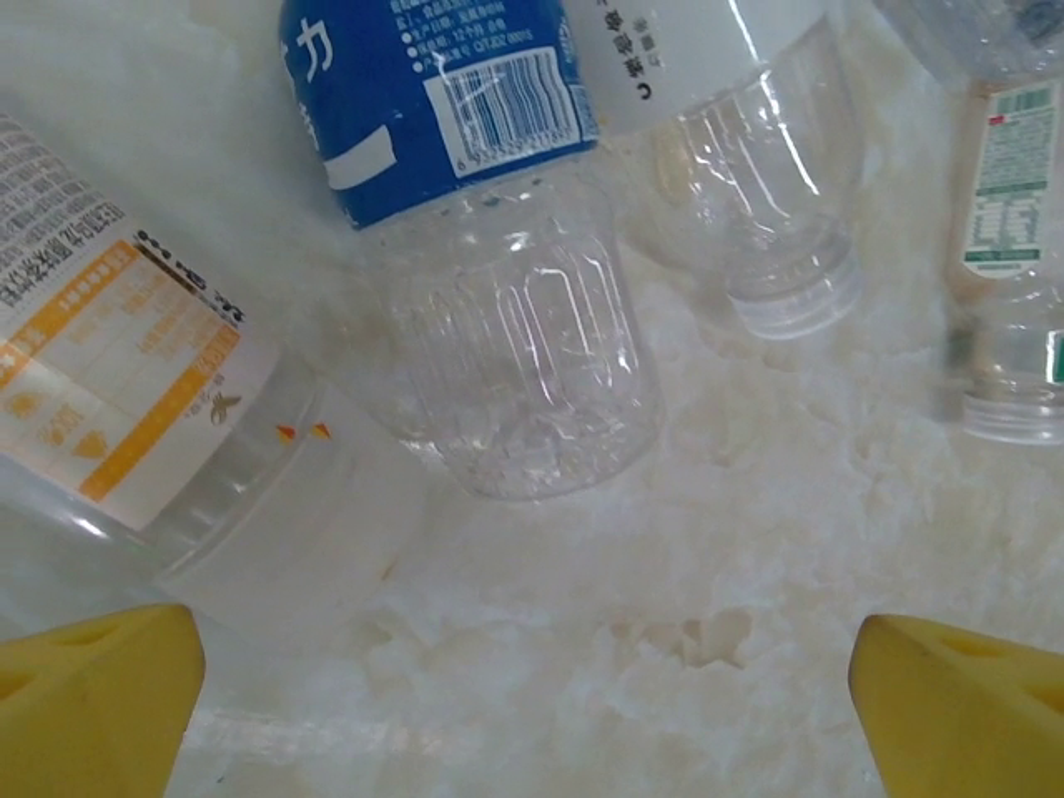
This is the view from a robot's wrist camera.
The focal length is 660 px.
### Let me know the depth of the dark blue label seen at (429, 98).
12.4 centimetres

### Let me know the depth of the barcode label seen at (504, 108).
12.7 centimetres

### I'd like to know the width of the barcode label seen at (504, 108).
1.9 centimetres

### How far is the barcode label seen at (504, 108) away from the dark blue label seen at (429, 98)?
1.4 centimetres

